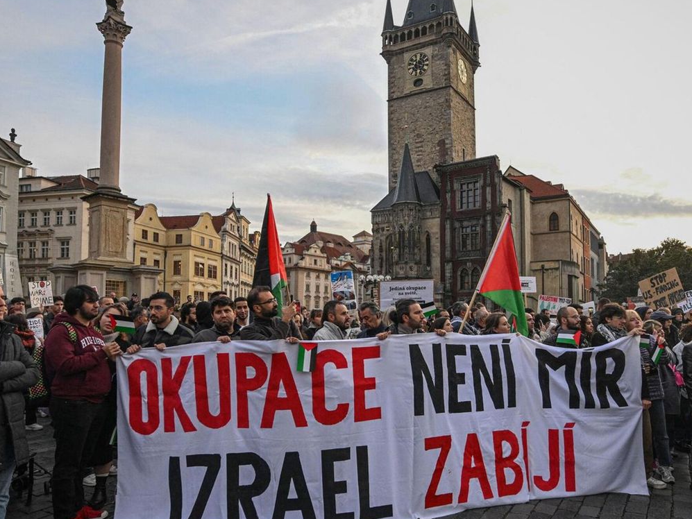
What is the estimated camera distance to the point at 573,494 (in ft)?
18.6

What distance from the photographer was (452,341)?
5617 millimetres

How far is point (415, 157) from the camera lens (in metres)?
62.6

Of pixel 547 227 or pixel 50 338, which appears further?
pixel 547 227

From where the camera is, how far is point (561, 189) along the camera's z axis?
6447 cm

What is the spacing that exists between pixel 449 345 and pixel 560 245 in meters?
57.6

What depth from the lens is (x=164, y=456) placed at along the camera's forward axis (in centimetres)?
485

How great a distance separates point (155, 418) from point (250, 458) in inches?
36.9

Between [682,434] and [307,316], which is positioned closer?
[682,434]

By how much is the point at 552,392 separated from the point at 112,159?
19.8 meters

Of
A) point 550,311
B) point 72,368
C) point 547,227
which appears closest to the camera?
point 72,368

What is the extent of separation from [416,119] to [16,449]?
62632mm

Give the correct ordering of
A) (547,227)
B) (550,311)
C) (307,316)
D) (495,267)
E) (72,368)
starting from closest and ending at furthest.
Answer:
(72,368) → (495,267) → (307,316) → (550,311) → (547,227)

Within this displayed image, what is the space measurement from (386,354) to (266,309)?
1.38m

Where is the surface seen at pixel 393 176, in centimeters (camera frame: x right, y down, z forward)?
(541, -939, 6255)

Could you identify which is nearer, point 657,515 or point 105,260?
point 657,515

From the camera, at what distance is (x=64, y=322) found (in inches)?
187

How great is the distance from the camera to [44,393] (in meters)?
5.83

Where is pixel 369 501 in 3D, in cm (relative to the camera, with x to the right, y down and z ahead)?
(22, 218, 491)

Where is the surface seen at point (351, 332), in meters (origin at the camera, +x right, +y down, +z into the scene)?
(0.13, 1.51, 11.40)

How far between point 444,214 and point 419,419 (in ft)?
169

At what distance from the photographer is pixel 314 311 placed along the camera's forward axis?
13.2 meters

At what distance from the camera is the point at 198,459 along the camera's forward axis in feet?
15.9
